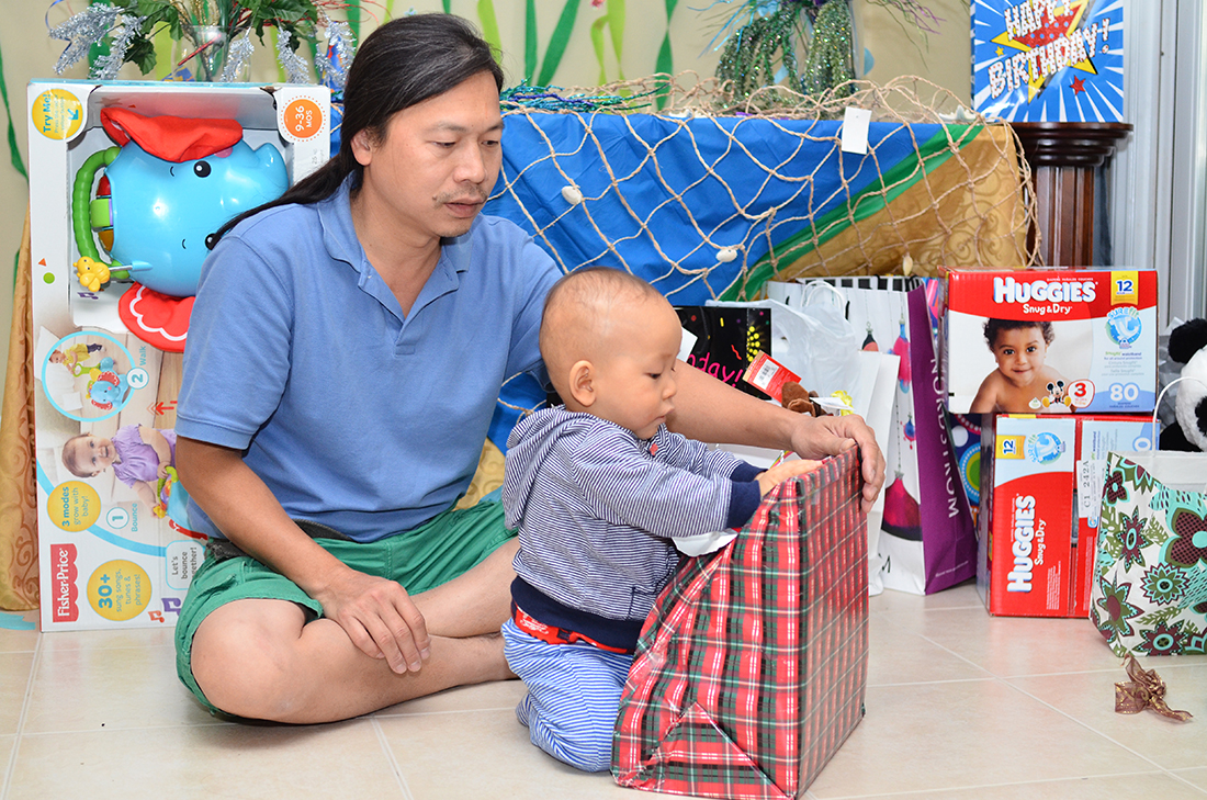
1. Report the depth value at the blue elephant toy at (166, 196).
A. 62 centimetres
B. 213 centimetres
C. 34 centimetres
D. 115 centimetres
B
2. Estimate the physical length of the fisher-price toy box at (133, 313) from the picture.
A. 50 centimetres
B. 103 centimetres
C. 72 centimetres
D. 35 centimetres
C
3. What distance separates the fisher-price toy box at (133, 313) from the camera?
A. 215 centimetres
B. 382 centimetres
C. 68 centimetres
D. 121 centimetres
A
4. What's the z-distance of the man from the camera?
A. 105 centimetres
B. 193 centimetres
B
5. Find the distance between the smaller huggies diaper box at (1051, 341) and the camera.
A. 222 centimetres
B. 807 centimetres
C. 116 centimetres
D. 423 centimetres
A
